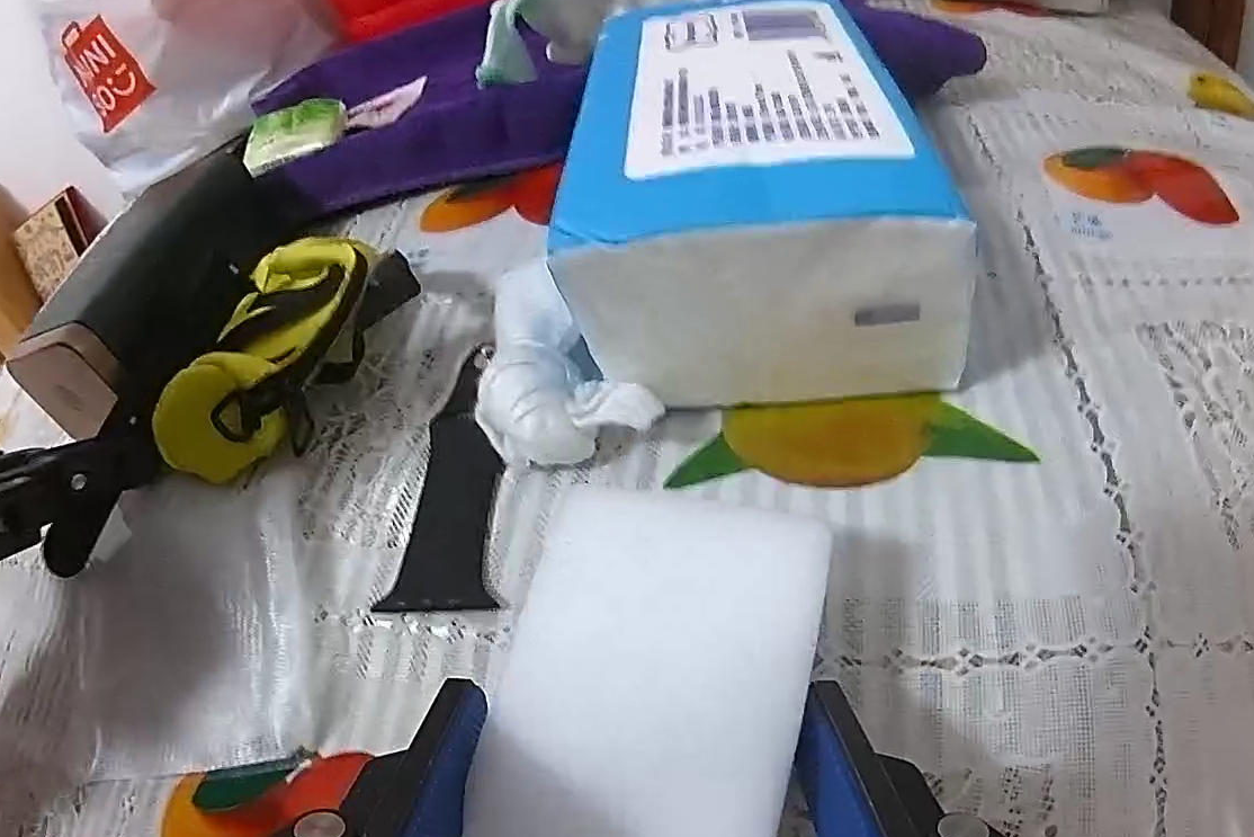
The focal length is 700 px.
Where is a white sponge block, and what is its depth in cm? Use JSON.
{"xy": [629, 776], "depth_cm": 10.1}
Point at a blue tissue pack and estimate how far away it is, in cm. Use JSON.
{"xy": [761, 228], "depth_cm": 12.4}
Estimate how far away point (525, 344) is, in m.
0.171
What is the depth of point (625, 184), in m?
0.138
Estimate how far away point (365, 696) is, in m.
0.149
